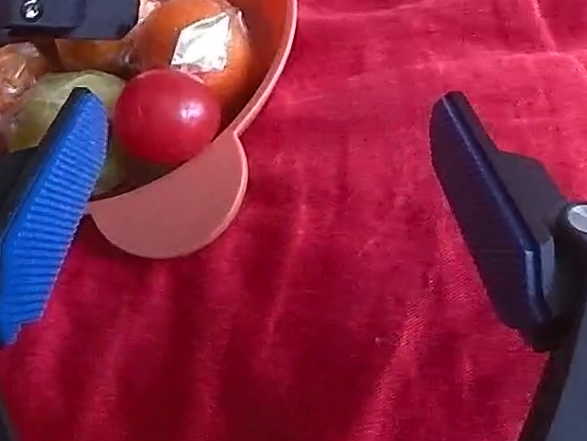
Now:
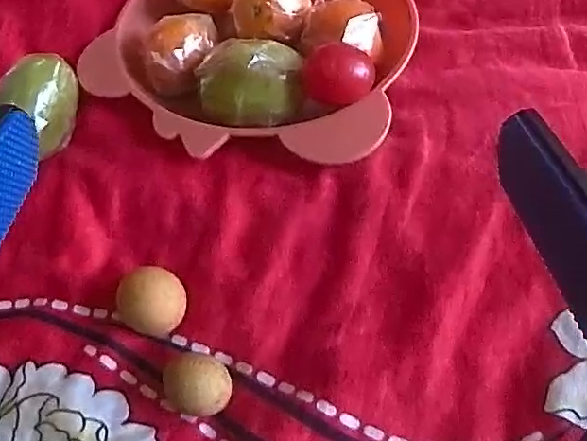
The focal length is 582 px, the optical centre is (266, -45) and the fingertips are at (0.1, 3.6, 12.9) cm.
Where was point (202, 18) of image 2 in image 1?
[21, 49]
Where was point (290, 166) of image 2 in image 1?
[116, 255]
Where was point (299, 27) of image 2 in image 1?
[129, 47]
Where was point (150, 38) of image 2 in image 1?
out of view
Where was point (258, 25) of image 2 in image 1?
[83, 50]
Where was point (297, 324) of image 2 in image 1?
out of view
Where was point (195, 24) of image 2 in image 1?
[9, 59]
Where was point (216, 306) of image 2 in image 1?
out of view
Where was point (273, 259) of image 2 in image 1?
[92, 394]
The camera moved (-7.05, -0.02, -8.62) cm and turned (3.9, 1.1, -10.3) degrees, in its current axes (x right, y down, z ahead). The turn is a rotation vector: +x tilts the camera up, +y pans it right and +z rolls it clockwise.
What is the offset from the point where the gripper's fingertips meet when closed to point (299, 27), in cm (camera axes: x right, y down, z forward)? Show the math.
Same point in image 1: (129, 47)
Lens distortion: small
Without the rotation = (129, 47) rotated by (-3.9, -1.1, 10.3) degrees = (97, 61)
Parallax in x = 97 − 299 = -202 px
Pixels from centre = 97 − 266 = -169 px
Depth = (focal length × move right − pixels from centre × move ahead) / parallax = (582 × (-7.05) − (-169) × (-8.62)) / (-202) = (-4103.1 − 1456.78) / (-202) = -5559.88 / (-202) = 27.5 cm
Right of the camera = (x − centre x) × depth / focal length = (299 − 266) × 27.5 / 582 = 1.6 cm
Down from the camera = (y − centre y) × depth / focal length = (27 − (-45)) × 27.5 / 582 = 3.4 cm
Offset = (right, down, depth) − fingertips = (1.6, 3.4, 27.5) − (0.1, 3.6, 12.9) = (1.5, -0.2, 14.6) cm
Would the fingertips close on that exact spot? no
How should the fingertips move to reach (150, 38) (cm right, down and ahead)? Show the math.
Same point in image 1: out of view, so can't triangulate
Depth by eye ≈ 27.3 cm
Right of the camera = (x − centre x) × depth / focal length = (150 − 266) × 27.3 / 582 = -5.4 cm
Down from the camera = (y − centre y) × depth / focal length = (38 − (-45)) × 27.3 / 582 = 3.9 cm
Offset = (right, down, depth) − fingertips = (-5.4, 3.9, 27.3) − (0.1, 3.6, 12.9) = (-5.5, 0.3, 14.4) cm
Would the fingertips close on that exact spot? no
